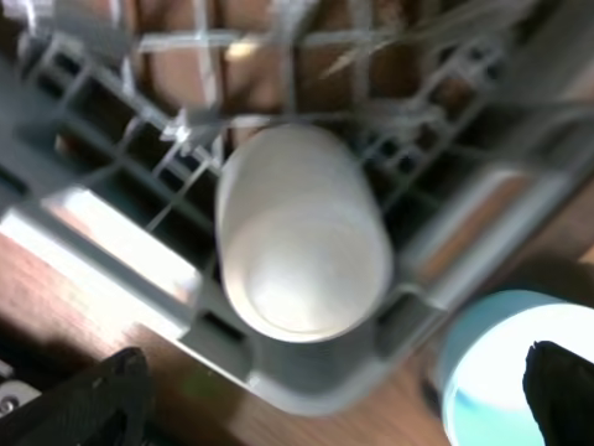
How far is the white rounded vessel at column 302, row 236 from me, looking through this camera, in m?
Somewhere near 0.127 m.

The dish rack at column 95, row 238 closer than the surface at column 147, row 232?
yep

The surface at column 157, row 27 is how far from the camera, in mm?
Close to 195 mm.

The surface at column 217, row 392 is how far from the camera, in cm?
Roughly 27.0 cm from the viewpoint.

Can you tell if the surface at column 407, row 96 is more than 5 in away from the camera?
yep

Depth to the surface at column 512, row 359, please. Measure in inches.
The camera is 10.6 in from the surface at column 512, row 359.

